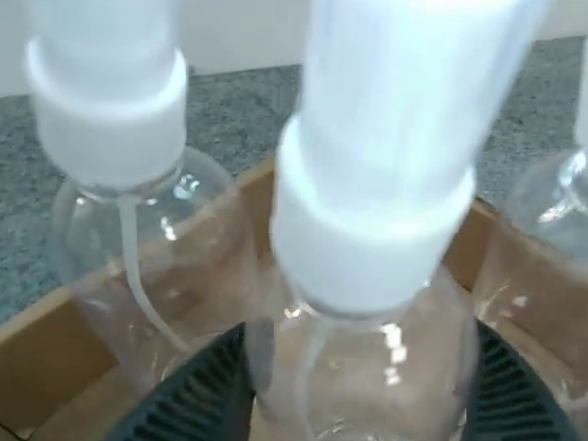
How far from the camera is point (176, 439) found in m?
0.084

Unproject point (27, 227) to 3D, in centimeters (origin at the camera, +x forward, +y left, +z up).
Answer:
(23.1, 12.0, -0.3)

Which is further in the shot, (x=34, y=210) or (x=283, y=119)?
(x=283, y=119)

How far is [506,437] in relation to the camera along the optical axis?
0.277 feet

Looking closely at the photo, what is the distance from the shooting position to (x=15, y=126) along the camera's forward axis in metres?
0.282

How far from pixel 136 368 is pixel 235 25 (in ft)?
0.657

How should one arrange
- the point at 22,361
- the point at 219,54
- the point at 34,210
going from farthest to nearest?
1. the point at 219,54
2. the point at 34,210
3. the point at 22,361

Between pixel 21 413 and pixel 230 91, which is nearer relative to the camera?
pixel 21 413

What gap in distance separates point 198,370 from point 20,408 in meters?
0.093

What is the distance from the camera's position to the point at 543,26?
30.4cm

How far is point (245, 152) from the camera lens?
0.835 ft

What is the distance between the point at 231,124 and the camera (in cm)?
27.0

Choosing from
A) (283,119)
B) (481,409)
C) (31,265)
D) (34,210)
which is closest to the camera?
(481,409)

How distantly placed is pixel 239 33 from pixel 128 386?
206 millimetres

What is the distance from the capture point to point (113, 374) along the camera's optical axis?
0.176 metres

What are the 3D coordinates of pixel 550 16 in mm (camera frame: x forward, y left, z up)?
(300, -158, 125)

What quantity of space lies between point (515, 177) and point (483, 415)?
0.166m

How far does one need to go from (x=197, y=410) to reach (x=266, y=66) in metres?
0.255

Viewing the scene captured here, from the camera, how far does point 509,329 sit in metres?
0.171

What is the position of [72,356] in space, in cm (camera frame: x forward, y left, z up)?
(16.1, 7.0, -4.3)

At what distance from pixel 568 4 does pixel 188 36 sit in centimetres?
22.8

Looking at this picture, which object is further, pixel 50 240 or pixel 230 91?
pixel 230 91

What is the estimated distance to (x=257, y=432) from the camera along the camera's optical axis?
162 millimetres
